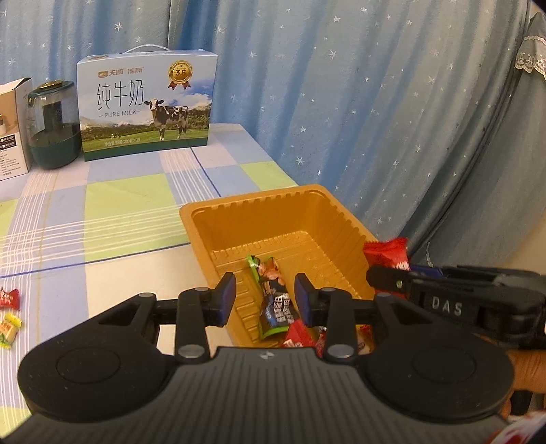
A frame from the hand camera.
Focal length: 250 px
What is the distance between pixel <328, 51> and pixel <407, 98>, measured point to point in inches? About 14.5 in.
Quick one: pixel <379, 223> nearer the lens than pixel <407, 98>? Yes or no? No.
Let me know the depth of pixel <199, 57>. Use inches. About 15.9 in.
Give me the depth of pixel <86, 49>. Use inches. About 18.4 in.
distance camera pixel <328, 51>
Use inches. About 24.1 in.
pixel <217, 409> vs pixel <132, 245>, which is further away Pixel <132, 245>.
